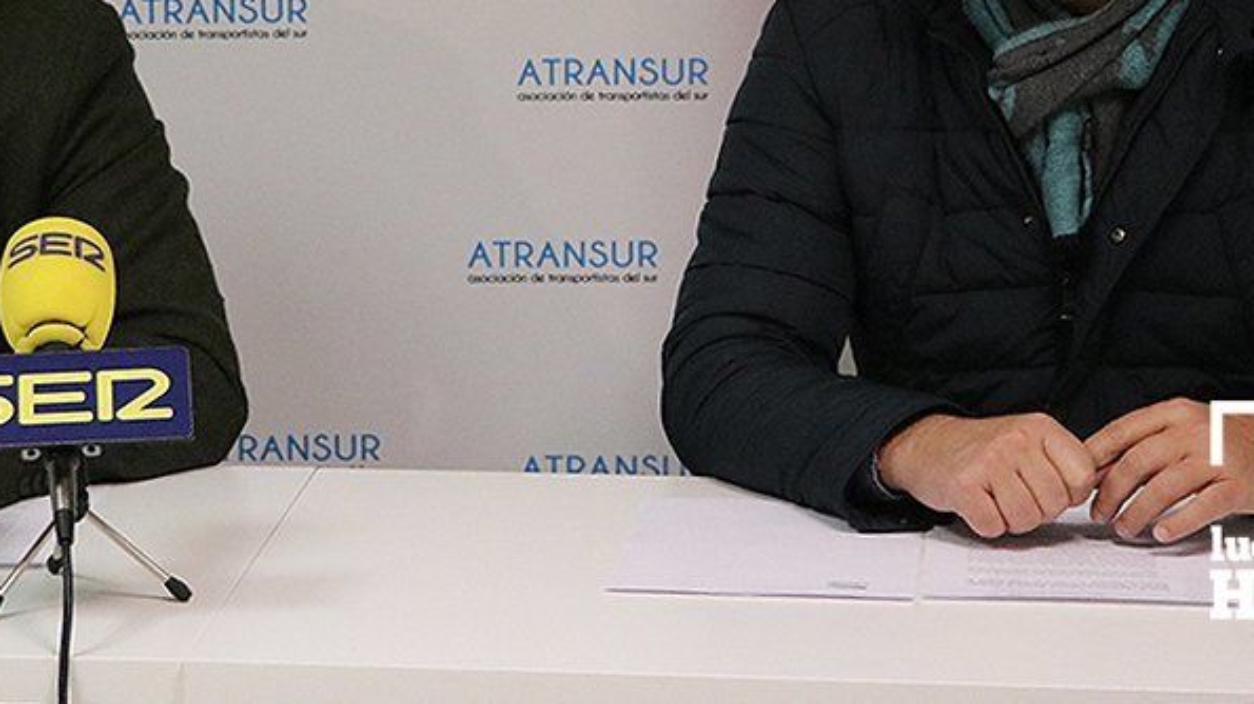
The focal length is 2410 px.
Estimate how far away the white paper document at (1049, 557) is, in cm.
218.3
